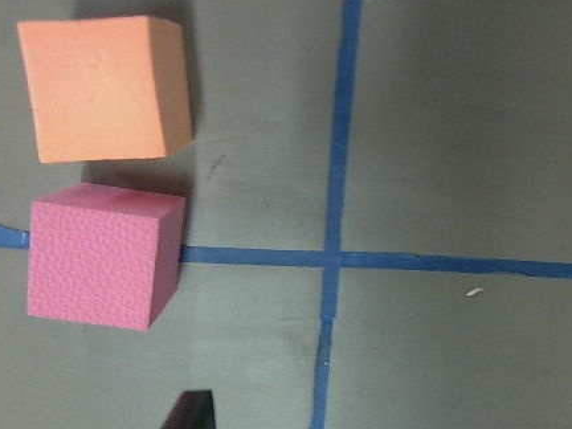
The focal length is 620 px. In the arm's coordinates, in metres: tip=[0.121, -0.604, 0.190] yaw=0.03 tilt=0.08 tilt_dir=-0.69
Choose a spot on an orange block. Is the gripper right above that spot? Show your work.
Orange block: at (105, 77)
Spot straight below the gripper: (362, 222)
Offset right in the image ~ -0.115 m
Offset up in the image ~ 0.083 m
Image right, in the arm's axes = (cos(yaw), sin(yaw)) = (cos(0.03), sin(0.03)) = (1.000, 0.030)
Image up, in the arm's axes = (-sin(yaw), cos(yaw)) = (-0.030, 1.000)
Move = offset right * image right + offset up * image up = -0.115 * (1.000, 0.030) + 0.083 * (-0.030, 1.000) = (-0.117, 0.080) m
Goal = tip + move = (0.121, -0.604) + (-0.117, 0.080) = (0.004, -0.524) m
Distance to move = sqrt((-0.117)**2 + 0.080**2) = 0.142 m
Lined up (within 0.02 m)? 0.142 >= 0.02, so no
